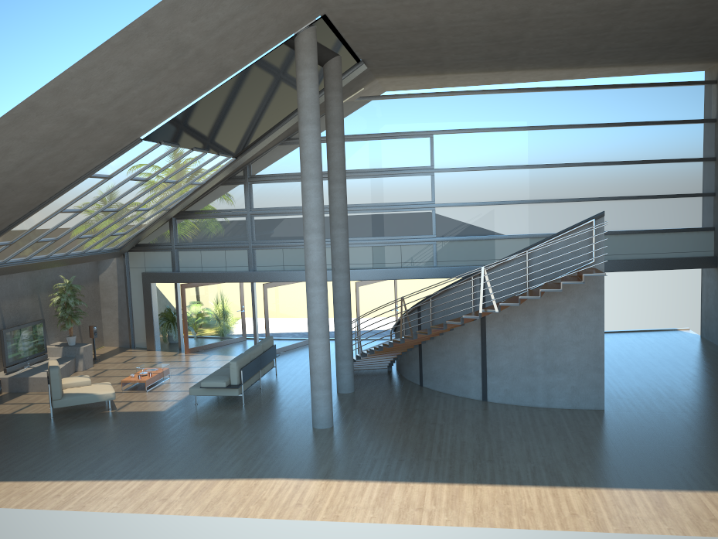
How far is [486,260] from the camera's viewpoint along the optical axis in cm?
1790

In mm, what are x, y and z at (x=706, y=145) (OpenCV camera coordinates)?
(8892, -3167, 17721)

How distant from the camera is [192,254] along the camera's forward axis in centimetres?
1929

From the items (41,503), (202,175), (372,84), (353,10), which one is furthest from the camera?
(372,84)

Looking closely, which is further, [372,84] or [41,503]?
[372,84]

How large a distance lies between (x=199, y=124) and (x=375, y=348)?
5607 mm

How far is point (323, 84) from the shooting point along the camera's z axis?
15.2 meters

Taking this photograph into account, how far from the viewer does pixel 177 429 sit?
12375 mm

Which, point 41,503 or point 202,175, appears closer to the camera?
point 41,503

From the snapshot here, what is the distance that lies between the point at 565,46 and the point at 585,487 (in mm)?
9581

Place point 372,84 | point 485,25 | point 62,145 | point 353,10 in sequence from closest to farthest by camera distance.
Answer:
1. point 62,145
2. point 353,10
3. point 485,25
4. point 372,84

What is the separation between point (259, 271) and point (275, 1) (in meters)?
9.54

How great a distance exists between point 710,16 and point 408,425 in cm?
933

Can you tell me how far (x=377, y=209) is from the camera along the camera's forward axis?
18.0 m

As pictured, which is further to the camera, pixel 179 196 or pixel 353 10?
pixel 179 196

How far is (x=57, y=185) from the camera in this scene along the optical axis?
1208 centimetres

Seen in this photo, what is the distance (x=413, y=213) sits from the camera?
17901mm

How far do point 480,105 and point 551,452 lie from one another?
32.4 feet

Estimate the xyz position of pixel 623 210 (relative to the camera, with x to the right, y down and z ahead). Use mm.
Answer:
(6834, -1517, 17831)

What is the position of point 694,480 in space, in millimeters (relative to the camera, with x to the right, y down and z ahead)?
(4566, 2873, 9343)

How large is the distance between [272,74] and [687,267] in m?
11.7

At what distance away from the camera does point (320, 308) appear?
11939 millimetres

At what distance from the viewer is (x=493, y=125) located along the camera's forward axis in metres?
17.6
